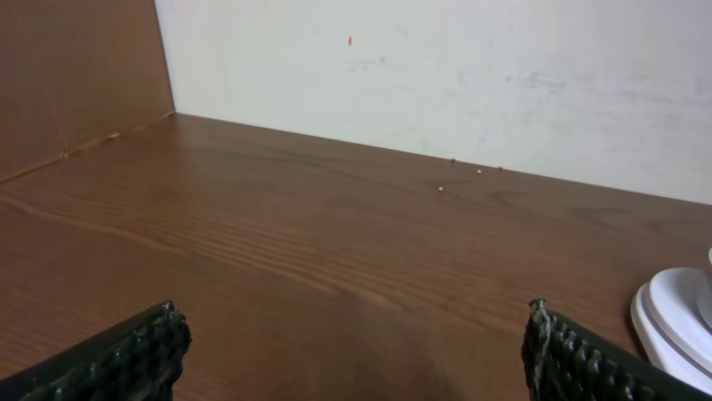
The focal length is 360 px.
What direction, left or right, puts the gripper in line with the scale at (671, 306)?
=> right
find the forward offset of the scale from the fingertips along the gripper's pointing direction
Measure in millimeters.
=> 149
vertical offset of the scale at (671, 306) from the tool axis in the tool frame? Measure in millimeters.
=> 129 down
